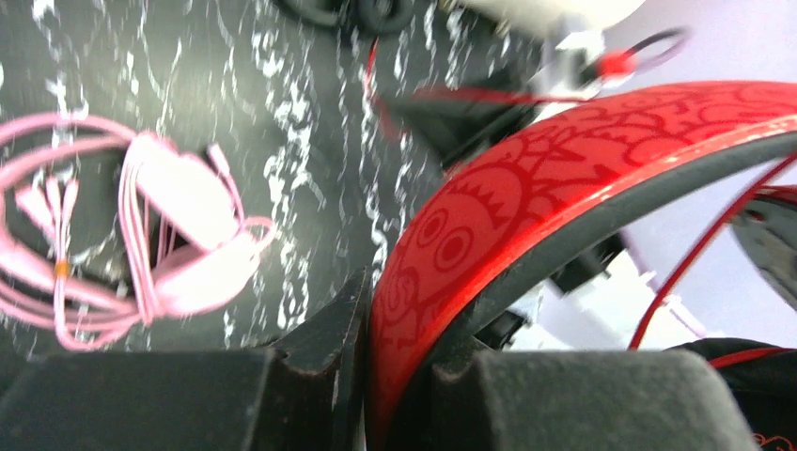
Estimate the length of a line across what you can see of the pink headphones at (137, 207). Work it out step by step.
Actual size ~ 16.1 cm
Endpoints: (137, 133), (137, 321)
Apparent size = 321 - 133 = 188 px
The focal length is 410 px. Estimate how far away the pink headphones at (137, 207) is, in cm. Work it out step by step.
Distance = focal length * actual size / apparent size = 410 * 16.1 / 188 = 35.1 cm
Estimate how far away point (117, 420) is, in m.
0.03
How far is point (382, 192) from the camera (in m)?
0.57
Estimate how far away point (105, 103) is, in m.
0.36
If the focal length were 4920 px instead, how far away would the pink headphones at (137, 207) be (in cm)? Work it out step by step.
Distance = focal length * actual size / apparent size = 4920 * 16.1 / 188 = 421.3 cm
